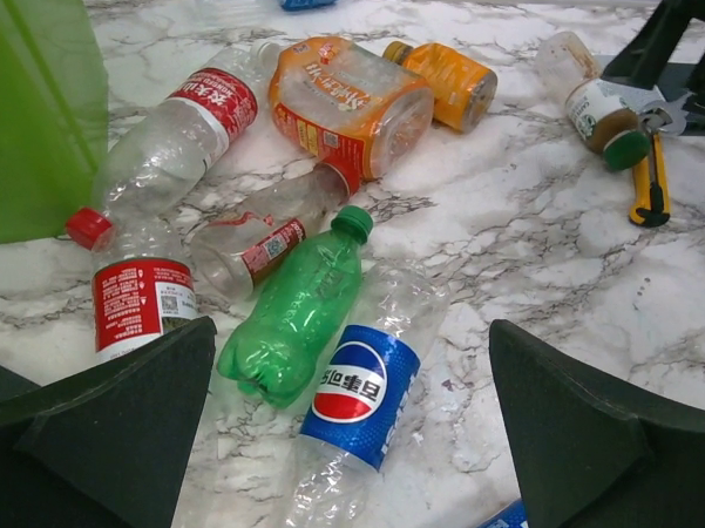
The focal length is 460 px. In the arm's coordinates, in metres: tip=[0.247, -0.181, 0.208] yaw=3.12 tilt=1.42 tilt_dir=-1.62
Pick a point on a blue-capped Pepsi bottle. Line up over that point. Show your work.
Blue-capped Pepsi bottle: at (338, 453)
Going straight down, the gripper lands at: (324, 426)
Error right in the image ≈ 0.009 m
Error up in the image ≈ -0.013 m
Image right, in the arm's axes = (cos(yaw), sin(yaw)) = (cos(3.12), sin(3.12)) = (-1.000, 0.022)
Image up, in the arm's axes = (-sin(yaw), cos(yaw)) = (-0.022, -1.000)
Move = error right × image right + error up × image up = 0.009 × (-1.000, 0.022) + (-0.013) × (-0.022, -1.000) = (-0.009, 0.013) m
Goal = tip + move = (0.247, -0.181) + (-0.009, 0.013) = (0.238, -0.168) m
Distance to move = √((-0.009)² + 0.013²) = 0.016 m
Lined up before moving (within 0.02 m)? 0.016 < 0.02, so yes
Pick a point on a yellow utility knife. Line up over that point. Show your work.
Yellow utility knife: at (651, 210)
Going straight down, the gripper lands at: (324, 426)
Error right in the image ≈ 0.308 m
Error up in the image ≈ 0.220 m
Image right, in the arm's axes = (cos(yaw), sin(yaw)) = (cos(3.12), sin(3.12)) = (-1.000, 0.022)
Image up, in the arm's axes = (-sin(yaw), cos(yaw)) = (-0.022, -1.000)
Move = error right × image right + error up × image up = 0.308 × (-1.000, 0.022) + 0.220 × (-0.022, -1.000) = (-0.313, -0.213) m
Goal = tip + move = (0.247, -0.181) + (-0.313, -0.213) = (-0.066, -0.394) m
Distance to move = √((-0.313)² + (-0.213)²) = 0.379 m
Lined up before moving (within 0.02 m)? 0.379 ≥ 0.02, so no
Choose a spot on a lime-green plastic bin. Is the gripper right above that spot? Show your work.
Lime-green plastic bin: at (48, 72)
Going straight down, the gripper lands at: (324, 426)
Error right in the image ≈ -0.184 m
Error up in the image ≈ 0.189 m
Image right, in the arm's axes = (cos(yaw), sin(yaw)) = (cos(3.12), sin(3.12)) = (-1.000, 0.022)
Image up, in the arm's axes = (-sin(yaw), cos(yaw)) = (-0.022, -1.000)
Move = error right × image right + error up × image up = -0.184 × (-1.000, 0.022) + 0.189 × (-0.022, -1.000) = (0.180, -0.193) m
Goal = tip + move = (0.247, -0.181) + (0.180, -0.193) = (0.427, -0.374) m
Distance to move = √(0.180² + (-0.193)²) = 0.264 m
Lined up (within 0.02 m)? 0.264 ≥ 0.02, so no
